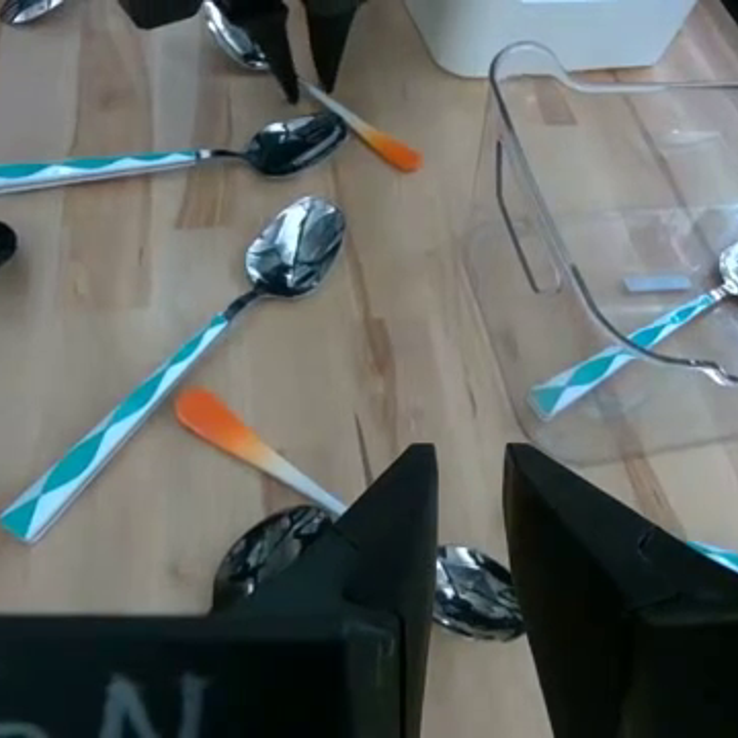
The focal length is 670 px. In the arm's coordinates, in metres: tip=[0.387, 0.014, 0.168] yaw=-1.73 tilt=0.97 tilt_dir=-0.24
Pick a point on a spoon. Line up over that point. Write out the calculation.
Spoon: pixel (294, 249)
Going straight down, the gripper lands at: (396, 669)
Gap right in the image ≈ -0.056 m
Gap up in the image ≈ 0.180 m
Image right, in the arm's axes = (cos(yaw), sin(yaw)) = (cos(-1.73), sin(-1.73)) = (-0.159, -0.987)
Image up, in the arm's axes = (-sin(yaw), cos(yaw)) = (0.987, -0.159)
Move = gap right × image right + gap up × image up = -0.056 × (-0.159, -0.987) + 0.180 × (0.987, -0.159) = (0.187, 0.027) m
Target = tip + move = (0.387, 0.014) + (0.187, 0.027) = (0.574, 0.041) m
Distance to move = √(0.187² + 0.027²) = 0.189 m
Lined up before the move (within 0.02 m)? 0.189 ≥ 0.02, so no
